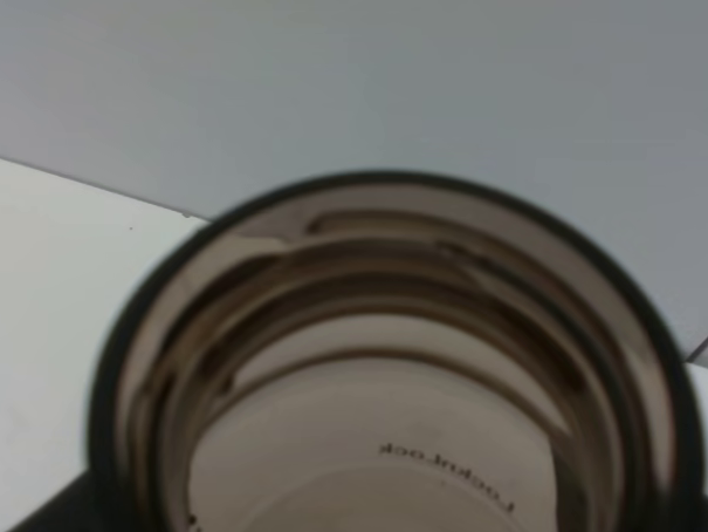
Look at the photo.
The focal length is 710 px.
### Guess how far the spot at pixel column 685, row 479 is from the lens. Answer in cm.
9.2 centimeters

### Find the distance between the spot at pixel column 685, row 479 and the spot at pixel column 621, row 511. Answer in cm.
1.2 centimeters

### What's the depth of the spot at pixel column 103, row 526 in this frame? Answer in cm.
9.1 centimeters

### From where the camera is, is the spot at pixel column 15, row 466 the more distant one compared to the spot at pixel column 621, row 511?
yes

